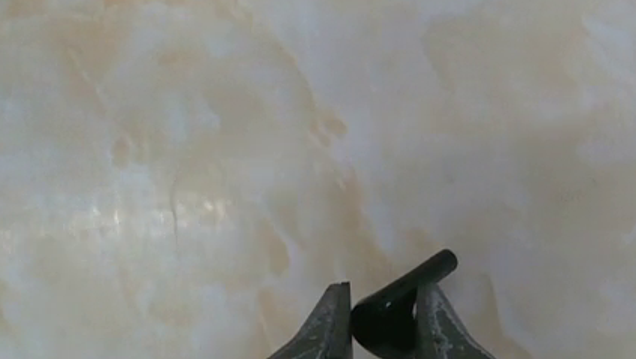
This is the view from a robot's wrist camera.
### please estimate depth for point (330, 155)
approximately 17.3 cm

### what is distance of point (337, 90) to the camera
approximately 17.4 cm

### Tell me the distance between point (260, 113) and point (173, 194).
approximately 3.0 cm

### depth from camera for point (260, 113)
approximately 17.3 cm

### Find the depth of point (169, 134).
approximately 17.3 cm

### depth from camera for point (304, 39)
approximately 17.4 cm

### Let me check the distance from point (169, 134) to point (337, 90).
approximately 4.4 cm

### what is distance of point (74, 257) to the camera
approximately 17.1 cm

